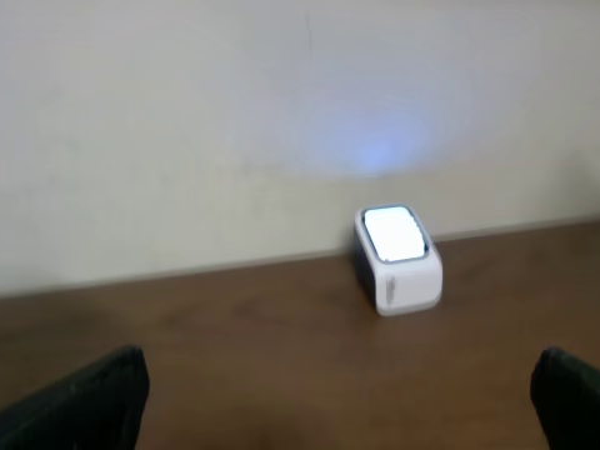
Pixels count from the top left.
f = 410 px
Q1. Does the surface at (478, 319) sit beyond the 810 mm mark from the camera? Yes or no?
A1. No

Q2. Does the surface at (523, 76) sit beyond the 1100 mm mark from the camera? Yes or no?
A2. No

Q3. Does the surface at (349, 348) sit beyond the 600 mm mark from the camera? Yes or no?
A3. No

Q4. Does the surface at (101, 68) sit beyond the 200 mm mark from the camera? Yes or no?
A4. Yes

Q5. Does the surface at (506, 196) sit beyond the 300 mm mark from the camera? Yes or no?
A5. Yes

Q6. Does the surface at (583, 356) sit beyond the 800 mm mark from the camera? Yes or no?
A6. No

